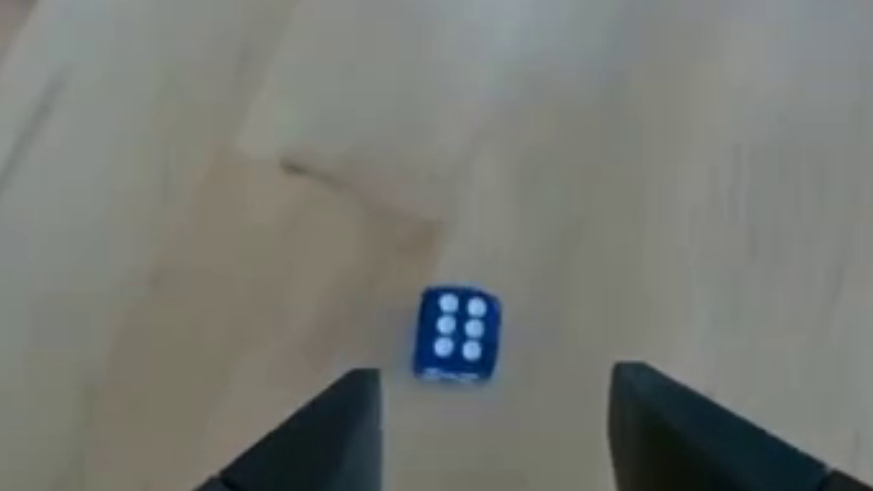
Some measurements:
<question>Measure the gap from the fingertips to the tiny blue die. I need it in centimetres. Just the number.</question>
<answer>2.9</answer>
